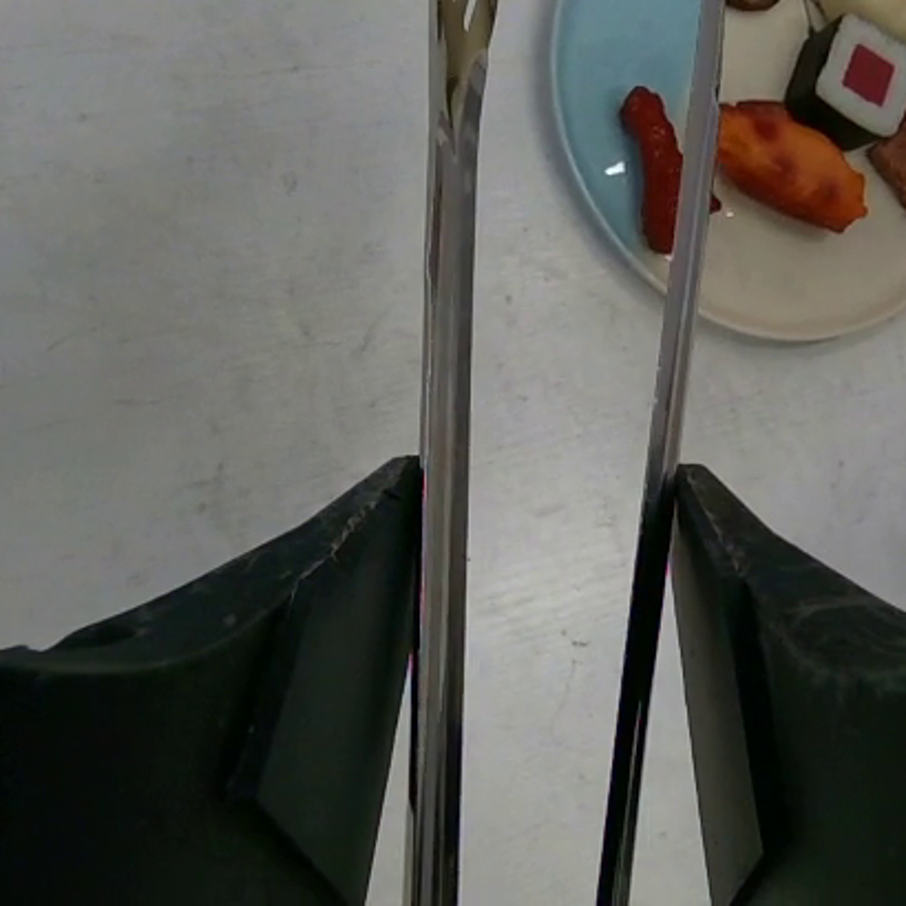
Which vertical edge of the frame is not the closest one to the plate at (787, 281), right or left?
left

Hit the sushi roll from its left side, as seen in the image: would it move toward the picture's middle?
no

